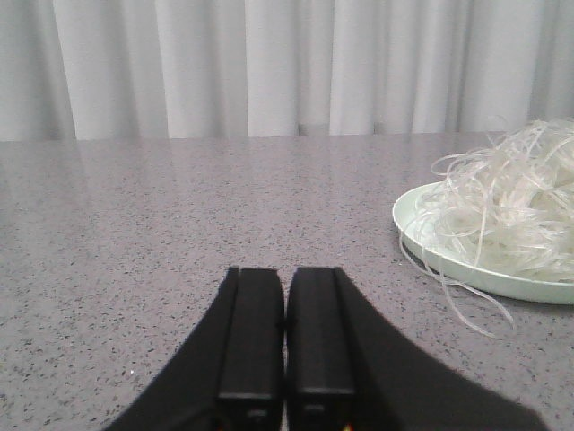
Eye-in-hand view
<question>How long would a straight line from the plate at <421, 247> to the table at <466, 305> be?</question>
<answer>About 4.8 centimetres</answer>
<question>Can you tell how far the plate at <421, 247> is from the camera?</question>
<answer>About 30.3 centimetres</answer>
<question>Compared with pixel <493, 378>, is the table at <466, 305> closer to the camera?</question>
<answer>No</answer>
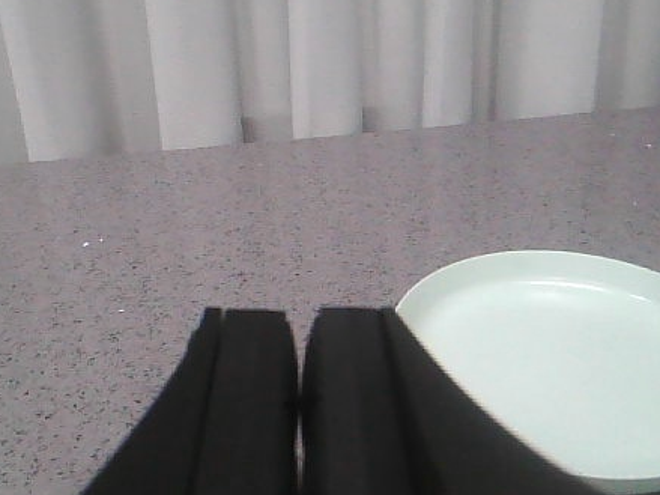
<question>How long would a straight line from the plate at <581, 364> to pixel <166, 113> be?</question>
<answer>About 46.9 centimetres</answer>
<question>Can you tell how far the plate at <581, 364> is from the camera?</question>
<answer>About 40.6 centimetres</answer>
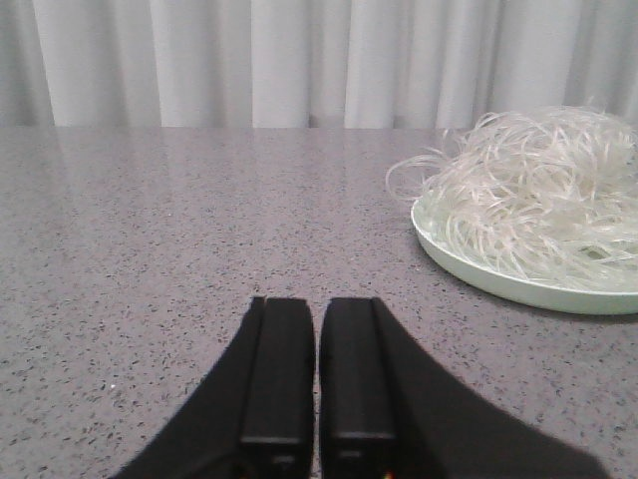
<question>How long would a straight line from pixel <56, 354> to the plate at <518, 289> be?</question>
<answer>About 24.7 centimetres</answer>
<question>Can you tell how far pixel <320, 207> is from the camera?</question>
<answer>About 42.5 centimetres</answer>
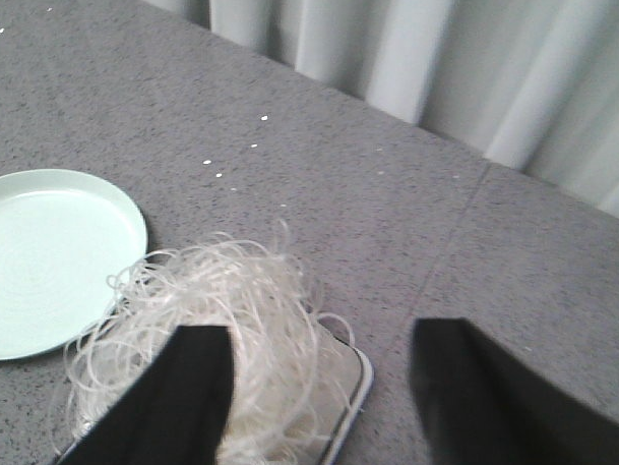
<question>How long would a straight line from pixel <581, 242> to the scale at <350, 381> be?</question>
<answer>About 30.9 centimetres</answer>
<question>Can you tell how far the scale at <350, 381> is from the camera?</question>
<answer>About 36.0 centimetres</answer>
